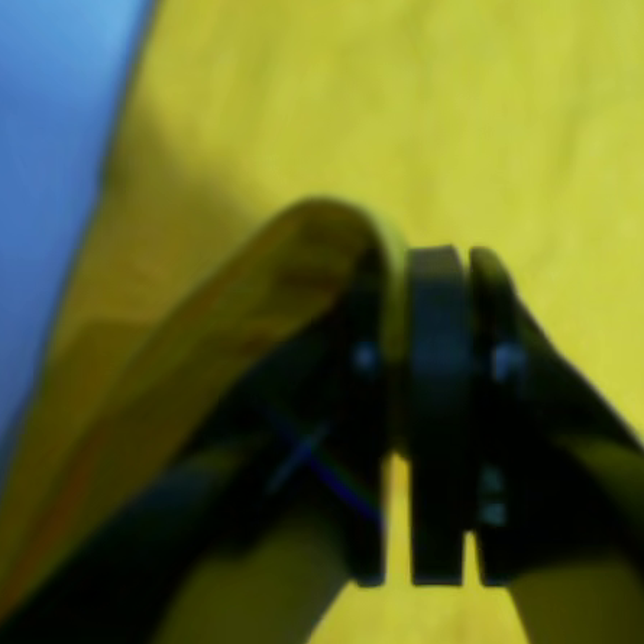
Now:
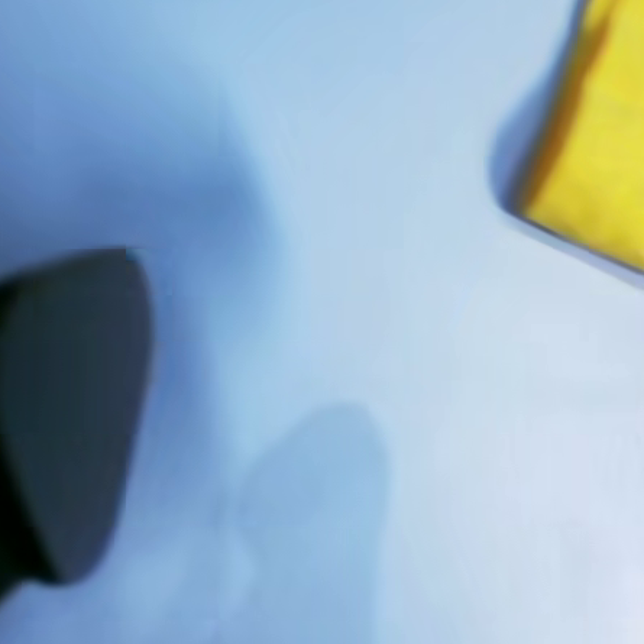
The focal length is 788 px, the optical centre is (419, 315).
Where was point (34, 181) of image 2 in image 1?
out of view
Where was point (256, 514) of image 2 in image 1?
out of view
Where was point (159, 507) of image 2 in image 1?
out of view
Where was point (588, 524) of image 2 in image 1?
out of view
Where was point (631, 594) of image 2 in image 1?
out of view
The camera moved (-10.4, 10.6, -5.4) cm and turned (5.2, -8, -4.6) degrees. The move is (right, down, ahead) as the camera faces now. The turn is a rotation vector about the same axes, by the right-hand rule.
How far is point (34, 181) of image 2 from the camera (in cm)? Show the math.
Match in image 1: out of view, so can't triangulate
Estimated depth: about 19.8 cm
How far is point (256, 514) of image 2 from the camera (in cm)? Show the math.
Match in image 1: out of view, so can't triangulate
Estimated depth: about 19.0 cm
